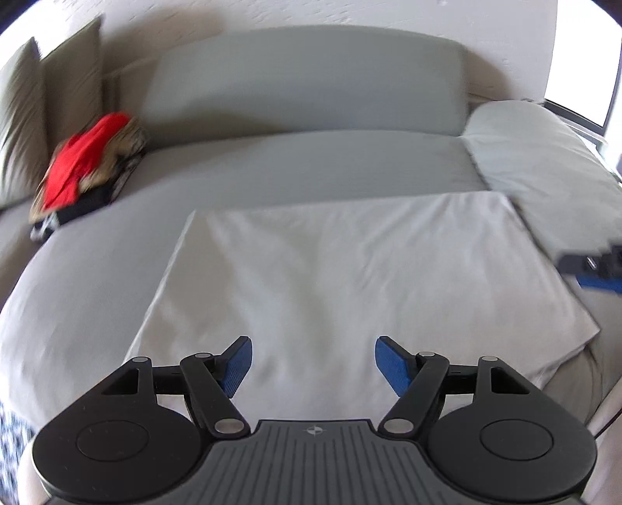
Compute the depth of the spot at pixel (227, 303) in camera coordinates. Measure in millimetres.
Approximately 225 mm.
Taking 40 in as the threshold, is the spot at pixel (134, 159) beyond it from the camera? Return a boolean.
False
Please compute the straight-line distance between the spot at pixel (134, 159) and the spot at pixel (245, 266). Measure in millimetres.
Just about 427 mm.
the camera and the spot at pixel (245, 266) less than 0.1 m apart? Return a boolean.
False
